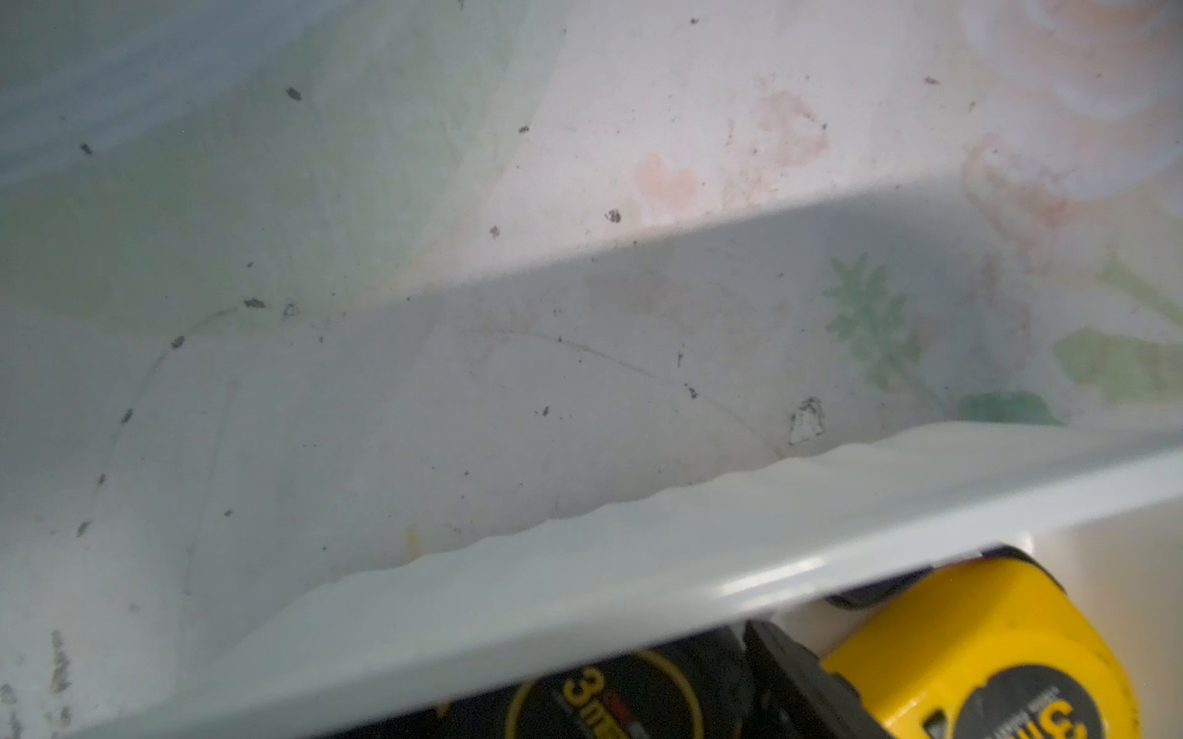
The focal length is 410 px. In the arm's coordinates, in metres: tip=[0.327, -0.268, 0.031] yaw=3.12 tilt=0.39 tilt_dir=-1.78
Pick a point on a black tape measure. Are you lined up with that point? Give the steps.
Black tape measure: at (607, 700)
Where the gripper would land: (577, 631)
Offset right in the image ≈ 0.005 m
Offset up in the image ≈ -0.001 m
Image right, in the arm's axes = (cos(yaw), sin(yaw)) = (cos(3.12), sin(3.12)) = (-1.000, 0.022)
Image up, in the arm's axes = (-sin(yaw), cos(yaw)) = (-0.022, -1.000)
Move = offset right × image right + offset up × image up = 0.005 × (-1.000, 0.022) + (-0.001) × (-0.022, -1.000) = (-0.005, 0.001) m
New position = tip + move = (0.327, -0.268) + (-0.005, 0.001) = (0.322, -0.267) m
Length of the move = √((-0.005)² + 0.001²) = 0.005 m
Lined up (within 0.02 m)? 0.005 < 0.02, so yes
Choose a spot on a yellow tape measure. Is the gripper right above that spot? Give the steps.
Yellow tape measure: at (1025, 653)
Where the gripper would land: (577, 631)
Offset right in the image ≈ 0.102 m
Offset up in the image ≈ -0.004 m
Image right, in the arm's axes = (cos(yaw), sin(yaw)) = (cos(3.12), sin(3.12)) = (-1.000, 0.022)
Image up, in the arm's axes = (-sin(yaw), cos(yaw)) = (-0.022, -1.000)
Move = offset right × image right + offset up × image up = 0.102 × (-1.000, 0.022) + (-0.004) × (-0.022, -1.000) = (-0.102, 0.006) m
New position = tip + move = (0.327, -0.268) + (-0.102, 0.006) = (0.225, -0.262) m
Length of the move = √((-0.102)² + 0.006²) = 0.102 m
Lined up (within 0.02 m)? 0.102 ≥ 0.02, so no
